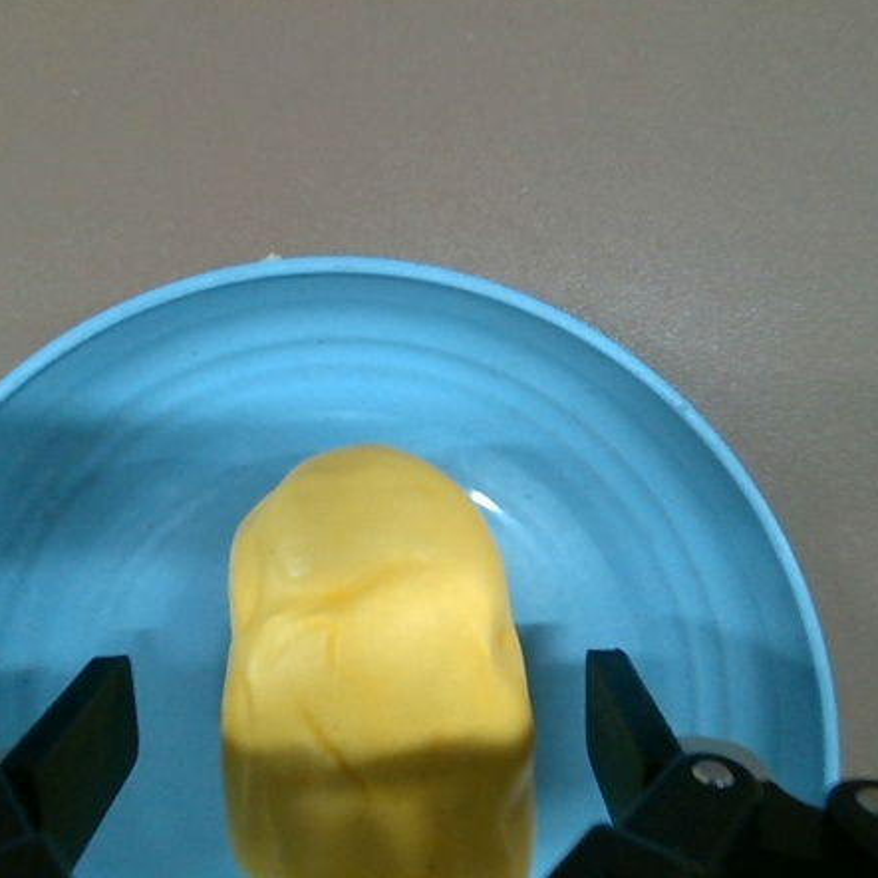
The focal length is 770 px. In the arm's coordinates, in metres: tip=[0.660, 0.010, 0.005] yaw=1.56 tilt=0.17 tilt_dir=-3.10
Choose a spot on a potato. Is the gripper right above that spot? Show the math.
Potato: at (376, 656)
Spot straight below the gripper: (363, 684)
Error right in the image ≈ 0.006 m
Error up in the image ≈ 0.019 m
Image right, in the arm's axes = (cos(yaw), sin(yaw)) = (cos(1.56), sin(1.56)) = (0.011, 1.000)
Image up, in the arm's axes = (-sin(yaw), cos(yaw)) = (-1.000, 0.011)
Move = error right · image right + error up · image up = 0.006 · (0.011, 1.000) + 0.019 · (-1.000, 0.011) = (-0.019, 0.006) m
New position = tip + move = (0.660, 0.010) + (-0.019, 0.006) = (0.641, 0.016) m
Distance to move = √((-0.019)² + 0.006²) = 0.01992 m
Lined up (within 0.02 m)? 0.01992 < 0.02, so yes
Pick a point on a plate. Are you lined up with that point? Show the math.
Plate: at (72, 461)
Spot straight below the gripper: (363, 684)
Error right in the image ≈ -0.059 m
Error up in the image ≈ 0.048 m
Image right, in the arm's axes = (cos(yaw), sin(yaw)) = (cos(1.56), sin(1.56)) = (0.011, 1.000)
Image up, in the arm's axes = (-sin(yaw), cos(yaw)) = (-1.000, 0.011)
Move = error right · image right + error up · image up = -0.059 · (0.011, 1.000) + 0.048 · (-1.000, 0.011) = (-0.049, -0.058) m
New position = tip + move = (0.660, 0.010) + (-0.049, -0.058) = (0.611, -0.048) m
Distance to move = √((-0.049)² + (-0.058)²) = 0.076 m
Lined up (within 0.02 m)? 0.076 ≥ 0.02, so no
